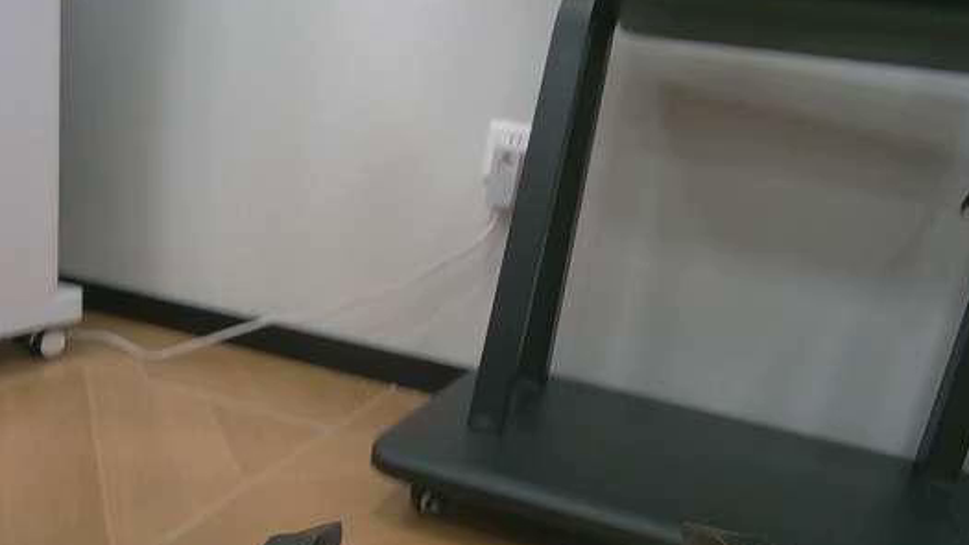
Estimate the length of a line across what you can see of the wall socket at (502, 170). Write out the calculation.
True span ≈ 13.1 cm
Opposite edges: (497, 210), (510, 122)
Span in the image = sqrt((510 - 497)^2 + (210 - 122)^2) = 89 px
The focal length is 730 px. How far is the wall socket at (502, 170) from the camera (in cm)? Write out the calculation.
Distance = focal length * true span / span in the image = 730 * 13.1 / 89 = 107.4 cm
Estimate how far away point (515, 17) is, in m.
1.03
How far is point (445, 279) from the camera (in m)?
1.14
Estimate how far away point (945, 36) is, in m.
0.72
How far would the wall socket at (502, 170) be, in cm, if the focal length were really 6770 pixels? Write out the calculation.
Distance = focal length * true span / span in the image = 6770 * 13.1 / 89 = 996.5 cm
